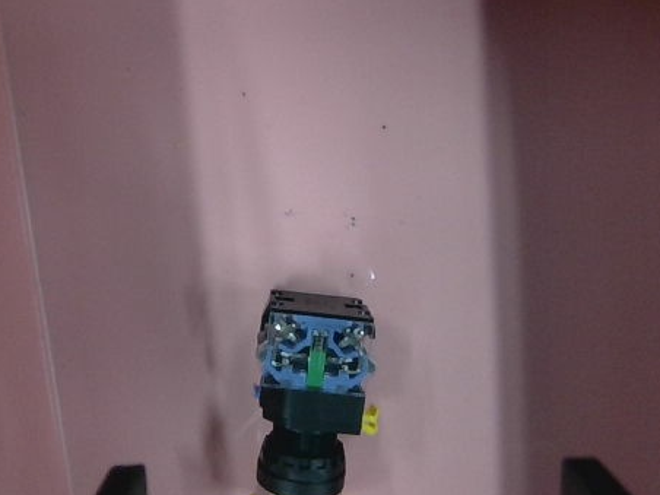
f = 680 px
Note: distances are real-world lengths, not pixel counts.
Checking: how far is the point at (x=206, y=316) from the point at (x=340, y=415)?
roughly 5.8 centimeters
Give me the direct distance from the point at (x=62, y=227) to the point at (x=18, y=465).
roughly 7.5 centimeters
Find the distance between the point at (x=540, y=272) and the point at (x=380, y=136).
roughly 7.4 centimeters
From the camera, how far is the point at (x=540, y=272)?
roughly 24.0 centimeters
Please report the distance between the lens and the point at (x=340, y=415).
roughly 20.9 centimeters
